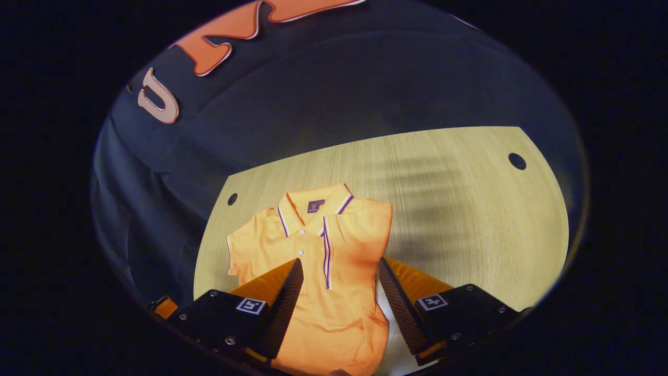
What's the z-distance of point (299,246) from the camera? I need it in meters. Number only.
0.297

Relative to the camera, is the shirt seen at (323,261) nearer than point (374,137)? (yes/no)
Yes

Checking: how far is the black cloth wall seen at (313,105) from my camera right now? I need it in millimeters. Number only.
295

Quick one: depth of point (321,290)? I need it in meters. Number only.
0.228

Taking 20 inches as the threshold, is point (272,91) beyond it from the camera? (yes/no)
No

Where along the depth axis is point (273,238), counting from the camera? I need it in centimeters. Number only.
33.2

